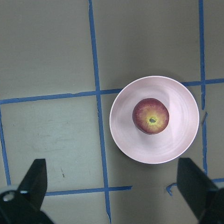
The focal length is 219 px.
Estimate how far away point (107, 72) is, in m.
0.500
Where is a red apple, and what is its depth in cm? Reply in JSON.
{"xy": [150, 115], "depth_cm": 43.8}
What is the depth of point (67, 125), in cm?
51.9
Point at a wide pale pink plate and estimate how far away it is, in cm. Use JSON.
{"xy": [175, 135], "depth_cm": 50.8}
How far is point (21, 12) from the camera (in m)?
0.488
